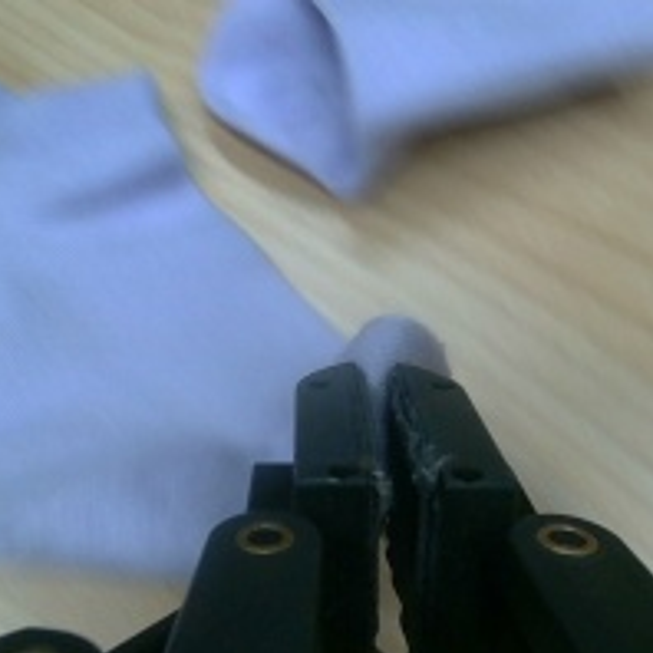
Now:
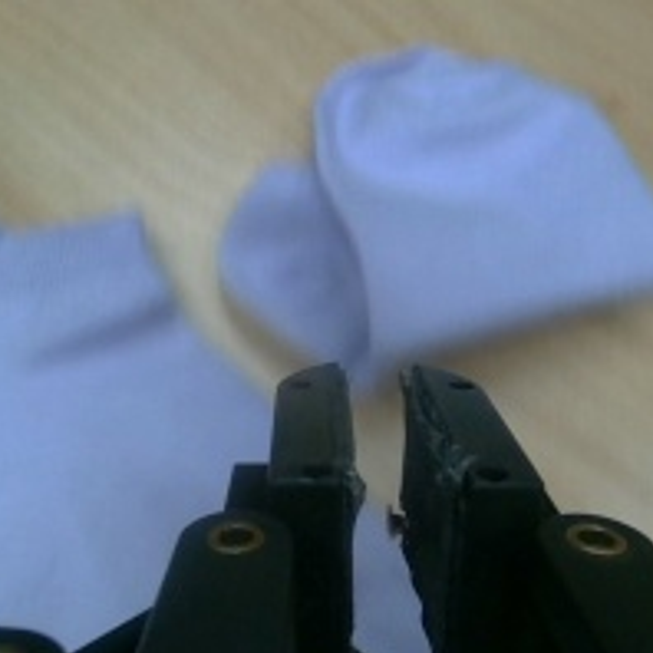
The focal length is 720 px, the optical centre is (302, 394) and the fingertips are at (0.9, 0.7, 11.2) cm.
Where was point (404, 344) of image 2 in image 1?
[392, 128]
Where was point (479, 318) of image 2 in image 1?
[468, 84]
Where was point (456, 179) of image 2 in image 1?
out of view
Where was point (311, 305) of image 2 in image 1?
[299, 119]
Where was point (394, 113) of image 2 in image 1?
out of view
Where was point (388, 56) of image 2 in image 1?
out of view
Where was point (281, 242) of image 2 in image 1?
[264, 59]
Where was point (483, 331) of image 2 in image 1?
[473, 99]
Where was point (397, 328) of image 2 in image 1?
[384, 109]
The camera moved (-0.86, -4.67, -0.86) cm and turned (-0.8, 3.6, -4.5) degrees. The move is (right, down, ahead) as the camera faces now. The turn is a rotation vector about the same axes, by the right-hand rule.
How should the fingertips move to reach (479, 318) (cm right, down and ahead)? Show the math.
Match in image 1: (468, 84)
Lens distortion: small
Without the rotation = (468, 84) rotated by (0.8, -3.6, 4.5) degrees = (446, 88)
Parallax in y = 88 - 318 = -230 px
Pixels from centre = 88 - 394 = -306 px
Depth = (focal length · move down - pixels from centre · move ahead) / parallax = (720 · (-4.67) - (-306) · (-0.86)) / (-230) = (-3362.4 - 263.16) / (-230) = -3625.56 / (-230) = 15.8 cm
Right of the camera = (x - centre x) · depth / focal length = (479 - 302) · 15.8 / 720 = 3.9 cm
Down from the camera = (y - centre y) · depth / focal length = (318 - 394) · 15.8 / 720 = -1.7 cm
From the fingertips = (right, down, depth) - fingertips = (3.9, -1.7, 15.8) - (0.9, 0.7, 11.2) = (3.0, -2.4, 4.6) cm
Between the fingers? no
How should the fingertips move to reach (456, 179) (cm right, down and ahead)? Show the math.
Match in image 1: out of view, so can't triangulate
Depth ≈ 17.9 cm
Right of the camera = (x - centre x) · depth / focal length = (456 - 302) · 17.9 / 720 = 3.8 cm
Down from the camera = (y - centre y) · depth / focal length = (179 - 394) · 17.9 / 720 = -5.3 cm
From the fingertips = (right, down, depth) - fingertips = (3.8, -5.3, 17.9) - (0.9, 0.7, 11.2) = (2.9, -6.0, 6.7) cm
Between the fingers? no
